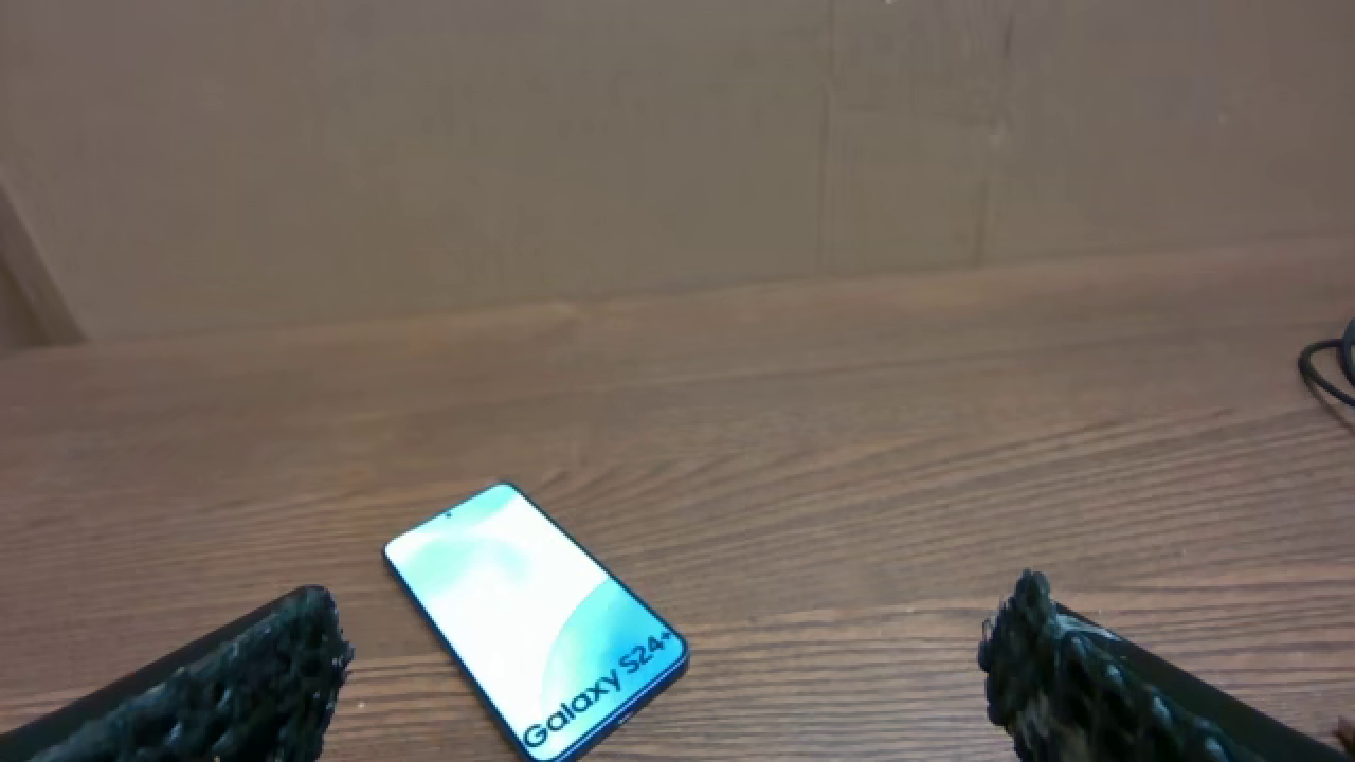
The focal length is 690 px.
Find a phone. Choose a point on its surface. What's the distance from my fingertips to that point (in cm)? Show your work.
Where the fingertips would meet: pixel (673, 625), depth ≈ 9.5 cm
Phone: pixel (566, 648), depth ≈ 28.5 cm
Ahead = object depth - fingertip depth = 28.5 - 9.5 = 19.0 cm
Right of the fingertips ≈ -4.6 cm
Down from the fingertips ≈ 7.7 cm
Straight-line distance = sqrt(ahead^2 + right^2 + down^2) = sqrt(19.0^2 + (-4.6)^2 + 7.7^2) = 21.0 cm
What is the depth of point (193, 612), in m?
0.327
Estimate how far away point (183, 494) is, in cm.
41.1
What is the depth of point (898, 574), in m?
0.317
